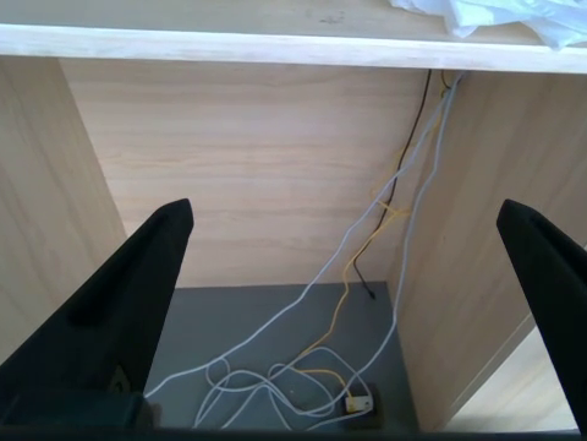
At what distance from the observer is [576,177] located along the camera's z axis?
1.565ft

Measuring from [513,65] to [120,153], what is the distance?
0.809 meters

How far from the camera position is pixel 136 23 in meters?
0.246

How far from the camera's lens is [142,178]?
0.936 meters

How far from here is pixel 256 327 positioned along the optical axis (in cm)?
113.9

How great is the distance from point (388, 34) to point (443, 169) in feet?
2.066

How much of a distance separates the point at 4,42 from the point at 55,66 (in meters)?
0.587

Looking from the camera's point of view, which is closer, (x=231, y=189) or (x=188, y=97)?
(x=188, y=97)

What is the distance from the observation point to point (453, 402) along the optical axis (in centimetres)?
80.5

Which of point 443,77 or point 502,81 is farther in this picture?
point 443,77

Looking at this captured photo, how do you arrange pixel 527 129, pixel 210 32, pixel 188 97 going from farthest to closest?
pixel 188 97 > pixel 527 129 > pixel 210 32

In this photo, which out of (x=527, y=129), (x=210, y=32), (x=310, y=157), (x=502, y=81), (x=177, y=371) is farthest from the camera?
(x=177, y=371)

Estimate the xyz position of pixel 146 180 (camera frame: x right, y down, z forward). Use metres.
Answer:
(-0.328, -0.087, 0.942)

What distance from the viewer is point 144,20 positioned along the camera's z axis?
25.0cm

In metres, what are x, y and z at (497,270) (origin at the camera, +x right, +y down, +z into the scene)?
(0.334, 0.082, 0.649)

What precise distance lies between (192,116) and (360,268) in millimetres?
631

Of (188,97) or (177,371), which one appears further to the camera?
(177,371)

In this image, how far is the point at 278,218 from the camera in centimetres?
104.3

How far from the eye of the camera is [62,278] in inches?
28.86

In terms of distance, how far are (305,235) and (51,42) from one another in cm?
87.4

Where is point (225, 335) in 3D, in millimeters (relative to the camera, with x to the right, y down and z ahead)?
(-183, 314, 1125)

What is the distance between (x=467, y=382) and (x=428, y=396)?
8.25 inches

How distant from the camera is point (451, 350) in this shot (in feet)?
2.659
